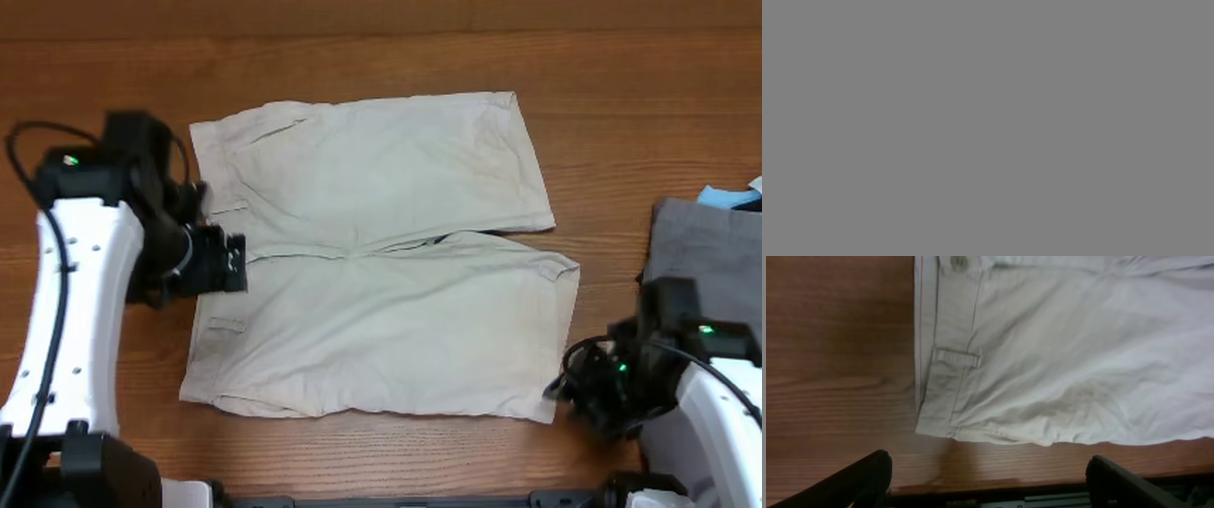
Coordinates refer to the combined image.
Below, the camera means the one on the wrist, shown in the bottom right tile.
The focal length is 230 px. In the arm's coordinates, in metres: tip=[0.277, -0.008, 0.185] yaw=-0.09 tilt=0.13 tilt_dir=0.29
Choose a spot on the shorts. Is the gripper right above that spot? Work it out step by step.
Shorts: at (1060, 361)
Going straight down, the gripper lands at: (970, 346)
Offset right in the picture: about 0.115 m
Offset up in the picture: about -0.022 m
Picture right, in the arm's axes = (cos(yaw), sin(yaw)) = (cos(-0.09), sin(-0.09)) = (0.996, -0.090)
Picture up, in the arm's axes = (-sin(yaw), cos(yaw)) = (0.090, 0.996)
Move = offset right * picture right + offset up * picture up = 0.115 * (0.996, -0.090) + (-0.022) * (0.090, 0.996) = (0.113, -0.032) m
Goal = tip + move = (0.277, -0.008) + (0.113, -0.032) = (0.390, -0.040) m
Length of the move = sqrt(0.113^2 + (-0.032)^2) = 0.117 m
Lined up (within 0.02 m)? 0.117 >= 0.02, so no
